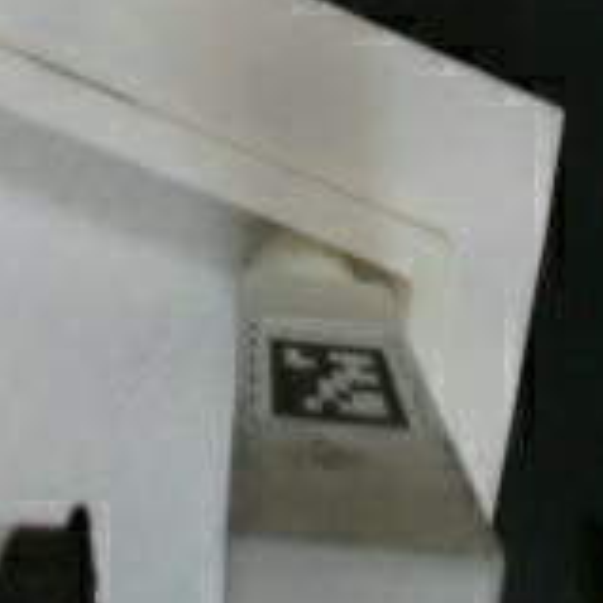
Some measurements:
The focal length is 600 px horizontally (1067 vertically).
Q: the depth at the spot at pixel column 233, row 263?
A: 15.3 cm
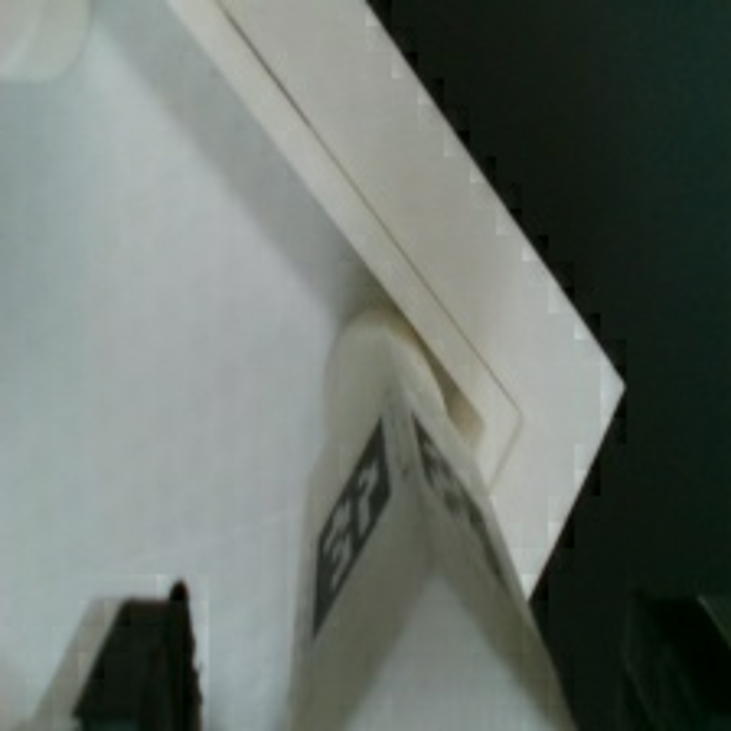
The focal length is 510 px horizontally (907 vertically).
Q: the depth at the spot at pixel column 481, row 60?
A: 15.3 cm
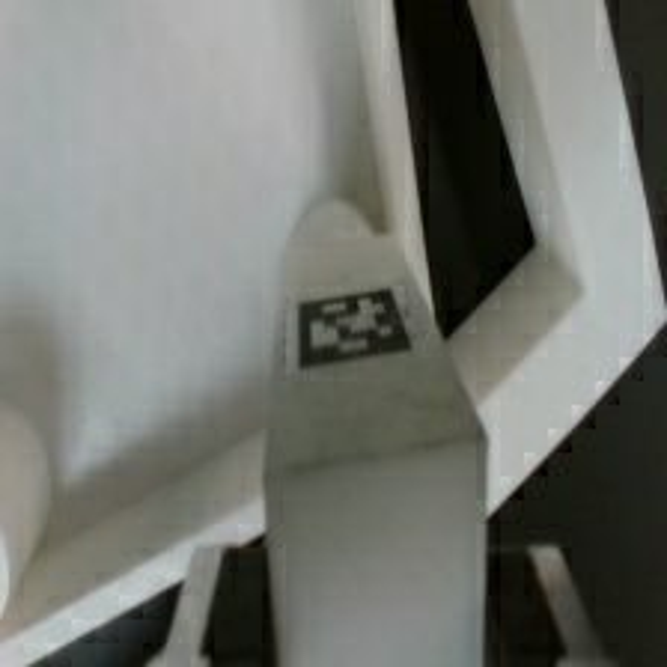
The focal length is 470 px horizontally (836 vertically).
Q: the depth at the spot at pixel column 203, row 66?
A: 13.3 cm
